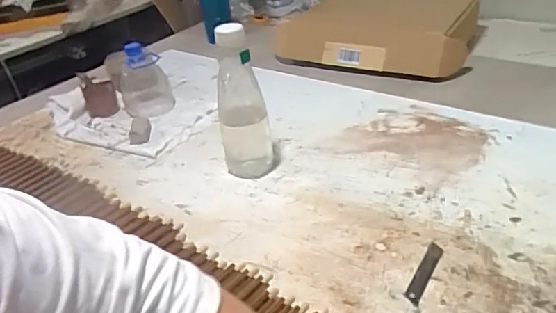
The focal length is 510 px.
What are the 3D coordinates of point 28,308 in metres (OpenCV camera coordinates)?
(-0.117, 0.071, 0.237)

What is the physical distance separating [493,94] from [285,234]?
541mm

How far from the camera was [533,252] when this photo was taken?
0.591 m

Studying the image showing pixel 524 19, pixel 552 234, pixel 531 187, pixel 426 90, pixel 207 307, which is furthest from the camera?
pixel 524 19

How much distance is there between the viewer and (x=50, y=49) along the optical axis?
79.33 inches

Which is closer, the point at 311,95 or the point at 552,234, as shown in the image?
the point at 552,234

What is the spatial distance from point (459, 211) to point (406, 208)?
0.068 metres

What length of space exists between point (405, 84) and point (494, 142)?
288 millimetres

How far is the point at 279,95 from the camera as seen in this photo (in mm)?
1033

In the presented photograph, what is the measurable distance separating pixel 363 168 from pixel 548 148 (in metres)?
0.277

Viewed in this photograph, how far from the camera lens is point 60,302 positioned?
25.0 centimetres

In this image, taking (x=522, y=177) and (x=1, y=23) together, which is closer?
(x=522, y=177)

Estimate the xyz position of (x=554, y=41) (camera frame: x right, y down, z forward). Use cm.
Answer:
(61.6, -25.6, 112.7)

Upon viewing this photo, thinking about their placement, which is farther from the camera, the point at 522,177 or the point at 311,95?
the point at 311,95

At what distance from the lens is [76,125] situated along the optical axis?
1.009 meters

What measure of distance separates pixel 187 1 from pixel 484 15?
1362 millimetres

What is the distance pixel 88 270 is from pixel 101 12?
2.023 meters

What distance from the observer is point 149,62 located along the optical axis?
104.2 cm

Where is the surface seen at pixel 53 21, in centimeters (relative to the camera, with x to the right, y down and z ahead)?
(-86.1, -51.5, 194.0)

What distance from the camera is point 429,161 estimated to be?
0.781 meters

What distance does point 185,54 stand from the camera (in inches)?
53.00

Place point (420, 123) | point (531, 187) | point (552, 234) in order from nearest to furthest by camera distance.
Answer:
1. point (552, 234)
2. point (531, 187)
3. point (420, 123)

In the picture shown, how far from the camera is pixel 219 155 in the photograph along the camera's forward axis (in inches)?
34.79
